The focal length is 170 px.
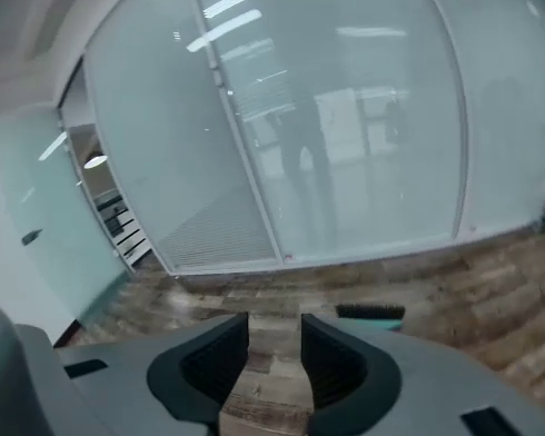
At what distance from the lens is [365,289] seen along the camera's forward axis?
0.683 meters

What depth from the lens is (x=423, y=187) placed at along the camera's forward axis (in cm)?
63.7

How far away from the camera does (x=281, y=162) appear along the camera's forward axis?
2.513 feet

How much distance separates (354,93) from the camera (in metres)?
0.566

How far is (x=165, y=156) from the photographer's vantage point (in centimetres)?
87.0

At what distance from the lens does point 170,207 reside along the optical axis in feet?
3.356

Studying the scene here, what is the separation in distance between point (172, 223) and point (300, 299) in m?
0.973

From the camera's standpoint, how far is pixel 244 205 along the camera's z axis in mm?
910

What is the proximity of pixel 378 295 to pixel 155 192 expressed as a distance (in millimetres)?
1417

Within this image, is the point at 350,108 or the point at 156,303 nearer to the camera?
the point at 350,108

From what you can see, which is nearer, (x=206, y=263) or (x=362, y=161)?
(x=362, y=161)

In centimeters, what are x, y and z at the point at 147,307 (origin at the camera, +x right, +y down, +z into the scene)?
(-94.9, 66.2, 98.5)

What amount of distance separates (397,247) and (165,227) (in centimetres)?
152.0

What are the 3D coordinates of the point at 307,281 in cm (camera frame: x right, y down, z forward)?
(18.8, 34.0, 84.6)

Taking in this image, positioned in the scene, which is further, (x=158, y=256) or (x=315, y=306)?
(x=158, y=256)

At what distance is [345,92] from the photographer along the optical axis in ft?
1.883

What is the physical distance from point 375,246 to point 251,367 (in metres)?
0.837
